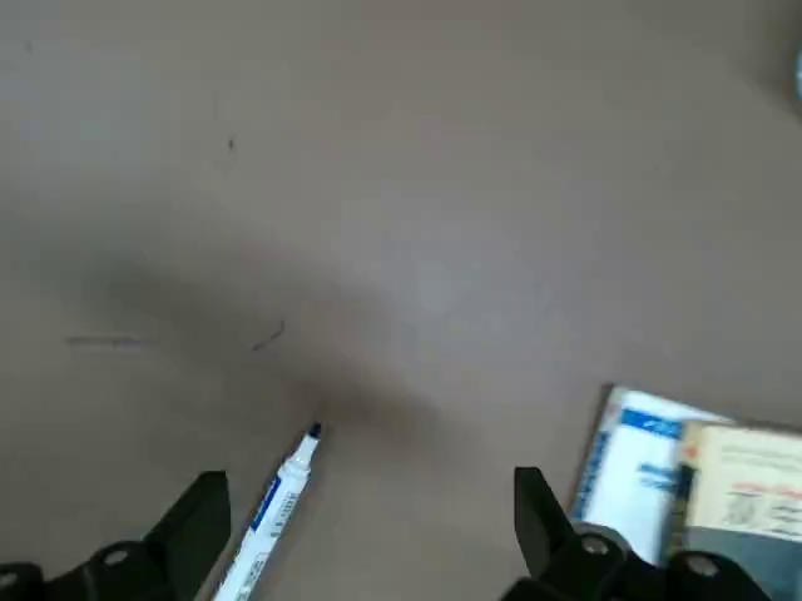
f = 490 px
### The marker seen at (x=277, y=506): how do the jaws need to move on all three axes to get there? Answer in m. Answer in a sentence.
Relative to the jaws and in their own frame, the marker seen at (x=277, y=506) is 0.052 metres to the left, 0.052 metres down and 0.070 metres forward.

